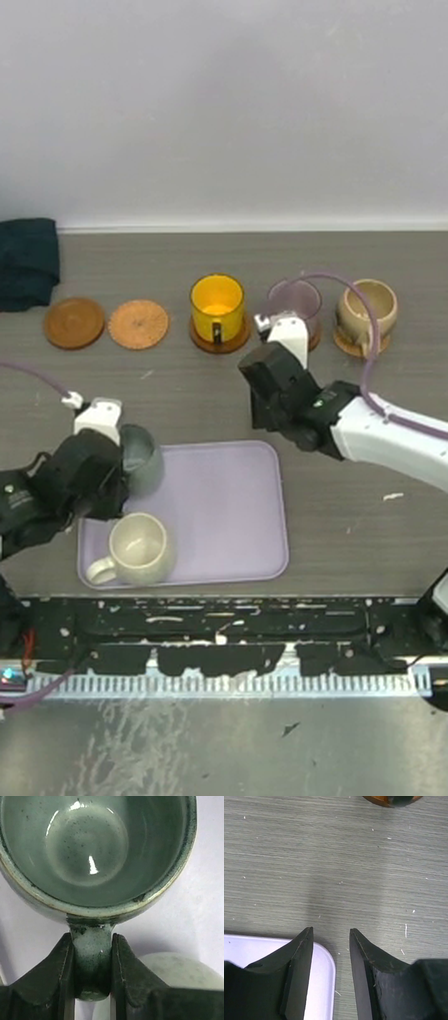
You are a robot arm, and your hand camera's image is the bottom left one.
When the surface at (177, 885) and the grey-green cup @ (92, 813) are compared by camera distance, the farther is the surface at (177, 885).
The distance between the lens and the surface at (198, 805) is 209 millimetres.
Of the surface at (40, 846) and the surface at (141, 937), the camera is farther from the surface at (141, 937).
